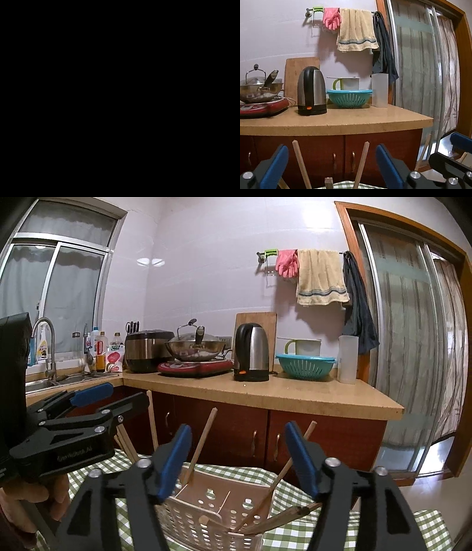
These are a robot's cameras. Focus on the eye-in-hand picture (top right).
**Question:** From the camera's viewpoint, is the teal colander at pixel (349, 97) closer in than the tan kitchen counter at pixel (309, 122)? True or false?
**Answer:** false

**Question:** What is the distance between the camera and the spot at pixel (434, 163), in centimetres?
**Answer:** 11.3

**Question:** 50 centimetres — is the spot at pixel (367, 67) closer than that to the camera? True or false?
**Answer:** false

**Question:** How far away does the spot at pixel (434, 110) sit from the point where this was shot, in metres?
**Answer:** 1.500

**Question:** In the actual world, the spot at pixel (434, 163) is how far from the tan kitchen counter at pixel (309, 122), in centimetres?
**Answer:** 46.7

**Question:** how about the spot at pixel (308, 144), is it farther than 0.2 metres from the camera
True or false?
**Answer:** true

